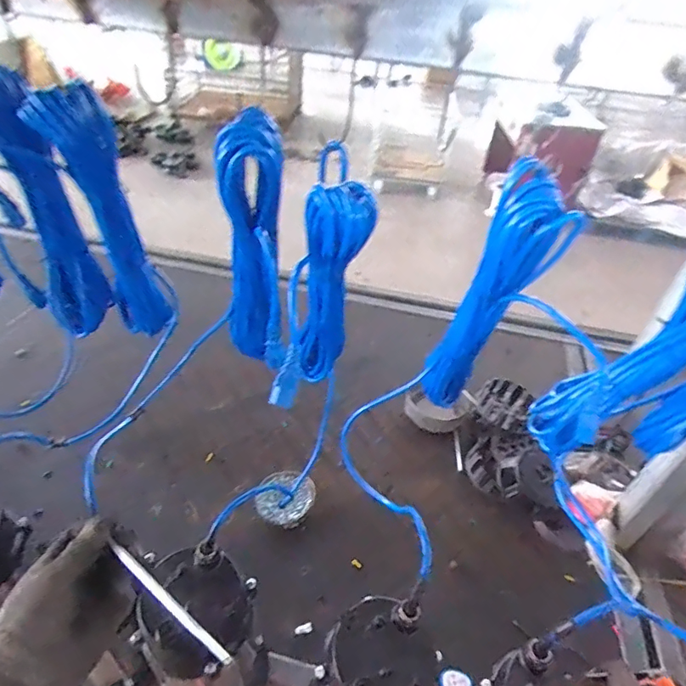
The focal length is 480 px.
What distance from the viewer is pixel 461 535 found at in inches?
35.78

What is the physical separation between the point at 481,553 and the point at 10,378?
1.148 metres

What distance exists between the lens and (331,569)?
0.819 m

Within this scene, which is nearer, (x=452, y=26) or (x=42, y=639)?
(x=42, y=639)

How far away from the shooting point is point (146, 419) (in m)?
0.998

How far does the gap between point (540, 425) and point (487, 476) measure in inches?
10.89

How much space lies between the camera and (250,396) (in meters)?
1.017

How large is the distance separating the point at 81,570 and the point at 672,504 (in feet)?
2.714

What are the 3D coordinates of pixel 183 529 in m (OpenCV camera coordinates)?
(-0.278, 0.326, 0.842)

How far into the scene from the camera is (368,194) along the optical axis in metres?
0.502

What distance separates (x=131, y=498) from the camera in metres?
0.882

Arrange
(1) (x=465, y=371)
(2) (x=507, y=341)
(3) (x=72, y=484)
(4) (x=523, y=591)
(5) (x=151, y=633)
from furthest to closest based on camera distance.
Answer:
(2) (x=507, y=341)
(3) (x=72, y=484)
(4) (x=523, y=591)
(1) (x=465, y=371)
(5) (x=151, y=633)

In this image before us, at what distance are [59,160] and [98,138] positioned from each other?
6.4 centimetres

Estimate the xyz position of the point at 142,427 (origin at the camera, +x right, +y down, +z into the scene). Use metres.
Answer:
(-0.412, 0.173, 0.989)

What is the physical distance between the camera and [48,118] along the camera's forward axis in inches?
21.91

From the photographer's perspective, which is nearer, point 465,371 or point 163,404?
point 465,371

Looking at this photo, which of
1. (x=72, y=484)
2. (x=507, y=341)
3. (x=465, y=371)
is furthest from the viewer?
(x=507, y=341)

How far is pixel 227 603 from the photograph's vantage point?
52.4 centimetres

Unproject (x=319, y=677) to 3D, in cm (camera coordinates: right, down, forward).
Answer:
(-2.5, 36.0, 51.8)

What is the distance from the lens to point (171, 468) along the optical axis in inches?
36.63

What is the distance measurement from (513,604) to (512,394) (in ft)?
1.375

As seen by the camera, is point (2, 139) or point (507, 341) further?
point (507, 341)

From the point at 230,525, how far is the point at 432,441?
44.9 centimetres
